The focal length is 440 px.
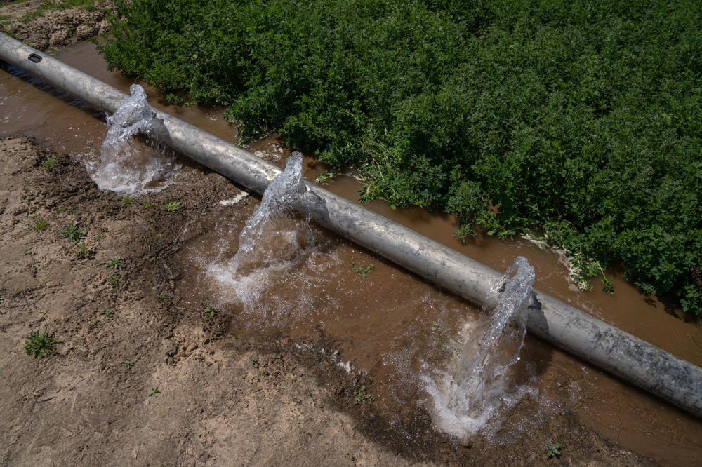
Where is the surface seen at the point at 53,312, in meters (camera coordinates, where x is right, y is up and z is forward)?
(-3.02, -0.80, 4.51)

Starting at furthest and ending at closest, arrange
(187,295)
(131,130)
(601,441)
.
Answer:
(131,130)
(187,295)
(601,441)

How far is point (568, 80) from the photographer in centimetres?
709

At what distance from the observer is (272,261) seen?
529cm

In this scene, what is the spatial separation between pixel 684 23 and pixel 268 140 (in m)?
7.71

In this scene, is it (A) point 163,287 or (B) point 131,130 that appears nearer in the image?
(A) point 163,287

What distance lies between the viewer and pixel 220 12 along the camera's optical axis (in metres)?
7.89

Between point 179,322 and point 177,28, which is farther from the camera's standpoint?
point 177,28

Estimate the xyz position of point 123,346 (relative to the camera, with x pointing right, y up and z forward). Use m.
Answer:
(-2.20, -1.10, 4.30)

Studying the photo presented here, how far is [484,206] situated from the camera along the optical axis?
5.72m

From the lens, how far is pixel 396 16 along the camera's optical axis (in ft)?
26.8

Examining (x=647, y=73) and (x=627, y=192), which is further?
(x=647, y=73)

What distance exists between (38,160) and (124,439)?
482cm

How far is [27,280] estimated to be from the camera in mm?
4762

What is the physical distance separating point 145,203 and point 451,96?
14.0 feet

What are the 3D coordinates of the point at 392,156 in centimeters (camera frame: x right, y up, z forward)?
(59, 109, 626)

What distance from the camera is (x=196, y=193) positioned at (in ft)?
20.1

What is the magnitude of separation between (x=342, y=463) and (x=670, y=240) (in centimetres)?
412

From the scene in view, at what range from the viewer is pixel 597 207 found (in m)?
5.37

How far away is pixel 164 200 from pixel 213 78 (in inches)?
121

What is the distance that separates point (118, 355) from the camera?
13.9 feet

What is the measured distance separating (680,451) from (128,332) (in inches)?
208

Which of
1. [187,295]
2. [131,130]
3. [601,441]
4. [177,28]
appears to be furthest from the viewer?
[177,28]
